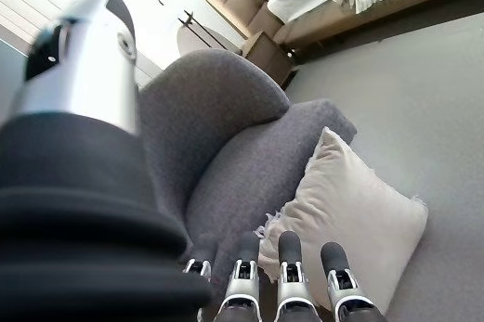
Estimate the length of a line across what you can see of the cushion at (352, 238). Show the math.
Physical span ≈ 33.5 cm
Edges: (293, 200), (402, 270)
Span in the image = √((402 − 293)² + (270 − 200)²) = 130 px
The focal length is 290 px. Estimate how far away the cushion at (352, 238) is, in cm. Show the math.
Depth = focal length × physical span / span in the image = 290 × 33.5 / 130 = 74.7 cm
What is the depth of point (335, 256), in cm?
14.6
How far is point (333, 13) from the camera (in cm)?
168.9
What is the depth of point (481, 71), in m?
1.01
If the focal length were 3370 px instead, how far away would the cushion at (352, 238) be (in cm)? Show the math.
Depth = focal length × physical span / span in the image = 3370 × 33.5 / 130 = 868.4 cm
